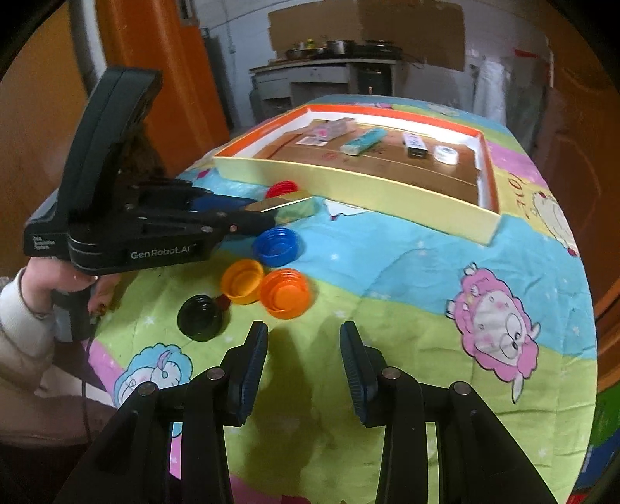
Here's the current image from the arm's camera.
width of the orange cap @ (285, 291) in scene: 3.0 centimetres
distance from the orange cap @ (285, 291) to the round white bottle cap @ (444, 154): 23.5 centimetres
distance camera to the orange cap @ (285, 291): 15.1 centimetres
